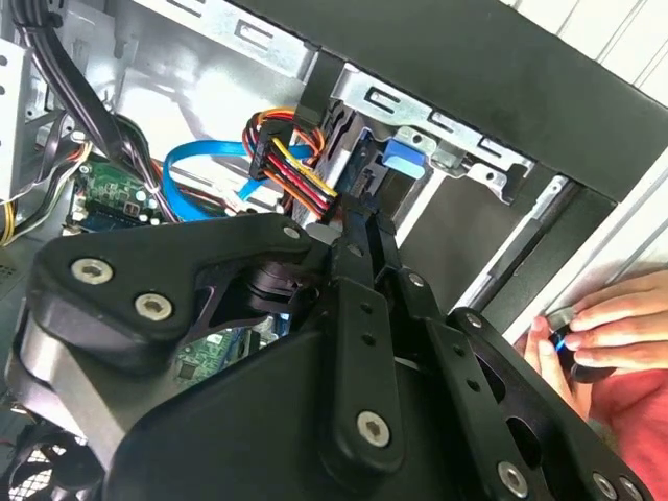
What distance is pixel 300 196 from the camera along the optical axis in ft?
0.536

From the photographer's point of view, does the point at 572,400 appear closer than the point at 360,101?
No

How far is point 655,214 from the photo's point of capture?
0.370 m

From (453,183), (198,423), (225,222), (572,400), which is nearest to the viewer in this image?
(198,423)

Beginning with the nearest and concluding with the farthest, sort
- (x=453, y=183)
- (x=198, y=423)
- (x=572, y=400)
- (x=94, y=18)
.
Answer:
(x=198, y=423) → (x=94, y=18) → (x=453, y=183) → (x=572, y=400)

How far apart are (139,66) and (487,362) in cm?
29.5

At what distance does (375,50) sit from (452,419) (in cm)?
11.0

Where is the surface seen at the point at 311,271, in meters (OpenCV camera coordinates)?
(-0.005, 0.006, 0.112)

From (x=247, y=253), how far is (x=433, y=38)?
93mm

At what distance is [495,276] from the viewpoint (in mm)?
184

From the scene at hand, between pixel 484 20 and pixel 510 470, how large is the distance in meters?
0.126

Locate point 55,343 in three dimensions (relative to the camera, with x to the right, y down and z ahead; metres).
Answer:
(-0.045, 0.015, 0.067)

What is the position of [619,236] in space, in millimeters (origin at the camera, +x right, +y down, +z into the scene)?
(267, -11, 381)

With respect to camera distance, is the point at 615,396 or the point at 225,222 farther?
the point at 615,396

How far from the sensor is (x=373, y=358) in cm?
7.8

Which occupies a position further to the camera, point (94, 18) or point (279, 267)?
point (94, 18)

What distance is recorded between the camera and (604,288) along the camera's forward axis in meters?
0.407

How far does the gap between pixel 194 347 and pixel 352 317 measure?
354 millimetres

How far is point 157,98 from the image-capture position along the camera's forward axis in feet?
0.980

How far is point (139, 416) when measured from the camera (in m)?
0.062

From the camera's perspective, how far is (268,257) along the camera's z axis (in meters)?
0.102

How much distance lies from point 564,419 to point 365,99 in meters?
0.110

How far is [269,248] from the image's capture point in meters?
0.100
